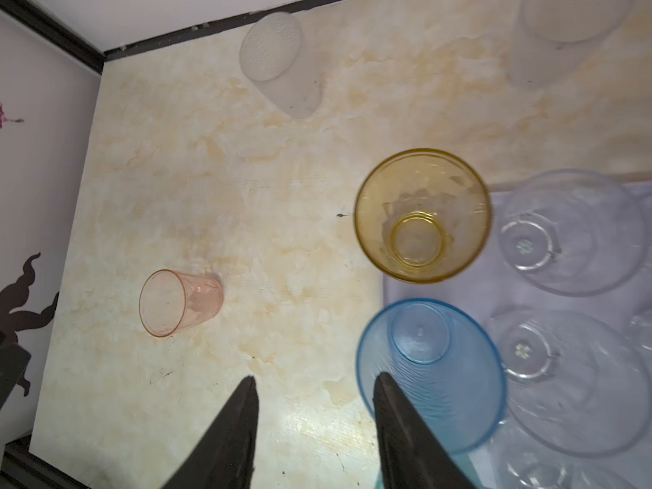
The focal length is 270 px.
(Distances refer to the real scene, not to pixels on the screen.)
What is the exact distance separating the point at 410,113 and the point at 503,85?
9.8 centimetres

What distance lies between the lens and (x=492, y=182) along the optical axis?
29.6cm

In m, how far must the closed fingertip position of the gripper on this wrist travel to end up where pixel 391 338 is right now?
0.095

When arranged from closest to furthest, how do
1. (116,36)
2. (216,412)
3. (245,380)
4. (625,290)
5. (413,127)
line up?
(245,380)
(625,290)
(413,127)
(216,412)
(116,36)

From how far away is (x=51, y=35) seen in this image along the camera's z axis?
487mm

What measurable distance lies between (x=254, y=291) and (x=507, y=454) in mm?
309

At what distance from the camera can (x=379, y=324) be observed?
18.1 cm

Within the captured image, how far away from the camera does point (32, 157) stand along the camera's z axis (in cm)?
49.4

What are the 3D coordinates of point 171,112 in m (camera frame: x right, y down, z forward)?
(-0.269, -0.216, 0.457)

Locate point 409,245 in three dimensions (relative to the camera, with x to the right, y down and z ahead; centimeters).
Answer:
(9.2, 0.0, 31.0)

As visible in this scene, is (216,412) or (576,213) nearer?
(576,213)

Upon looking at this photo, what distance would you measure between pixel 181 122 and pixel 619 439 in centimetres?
63.0

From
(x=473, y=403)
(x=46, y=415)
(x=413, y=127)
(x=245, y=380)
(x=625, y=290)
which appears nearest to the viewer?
(x=245, y=380)

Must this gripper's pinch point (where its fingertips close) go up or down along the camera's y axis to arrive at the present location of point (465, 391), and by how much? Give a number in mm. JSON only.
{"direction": "down", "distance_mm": 34}

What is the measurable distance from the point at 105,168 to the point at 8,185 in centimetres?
16.4

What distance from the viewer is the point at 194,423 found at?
37.7 centimetres

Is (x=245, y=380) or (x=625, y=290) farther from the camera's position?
(x=625, y=290)

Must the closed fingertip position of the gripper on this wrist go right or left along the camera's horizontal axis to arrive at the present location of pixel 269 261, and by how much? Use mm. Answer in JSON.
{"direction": "left", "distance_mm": 72}

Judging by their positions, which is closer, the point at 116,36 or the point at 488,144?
the point at 488,144

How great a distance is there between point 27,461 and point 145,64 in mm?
695

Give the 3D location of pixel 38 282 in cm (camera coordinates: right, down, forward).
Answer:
(-56.6, 7.0, 51.9)

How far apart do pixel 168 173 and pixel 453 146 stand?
0.429 m

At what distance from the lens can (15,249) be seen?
48.4cm

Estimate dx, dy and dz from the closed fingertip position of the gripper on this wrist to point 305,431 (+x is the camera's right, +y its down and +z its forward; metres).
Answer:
(-0.020, 0.158, 0.233)

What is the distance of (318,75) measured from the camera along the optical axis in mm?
376

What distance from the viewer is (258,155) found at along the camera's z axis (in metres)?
0.392

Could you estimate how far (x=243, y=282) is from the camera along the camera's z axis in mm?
377
